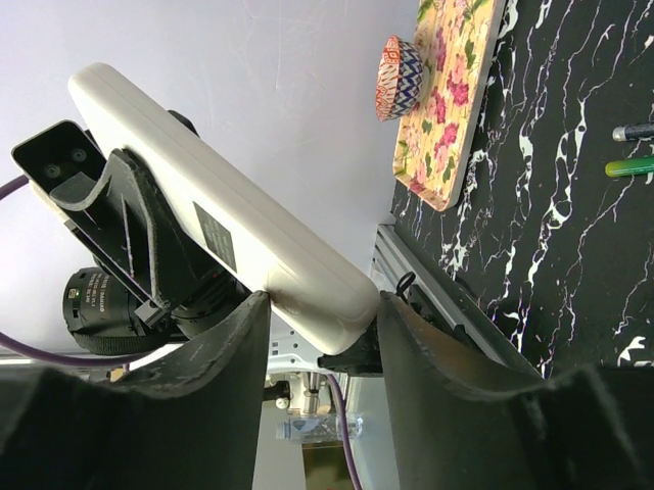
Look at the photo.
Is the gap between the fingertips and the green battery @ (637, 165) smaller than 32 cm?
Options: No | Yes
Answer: Yes
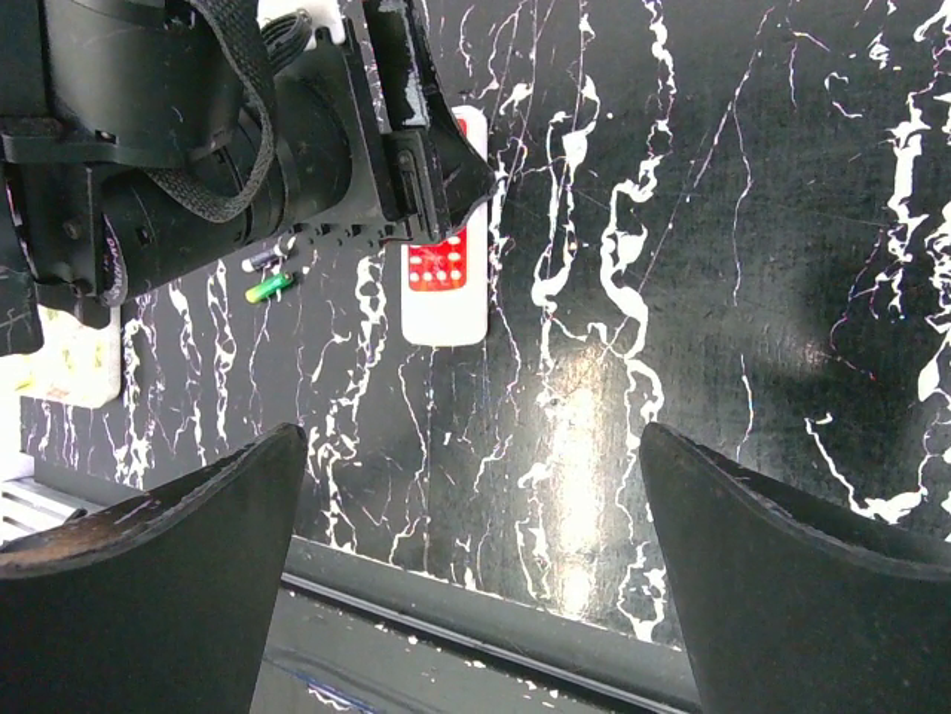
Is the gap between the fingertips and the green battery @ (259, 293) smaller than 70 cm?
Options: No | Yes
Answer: Yes
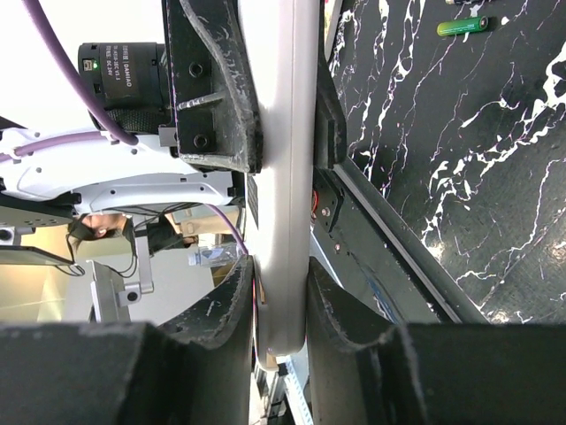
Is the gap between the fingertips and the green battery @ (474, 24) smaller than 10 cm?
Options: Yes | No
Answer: No
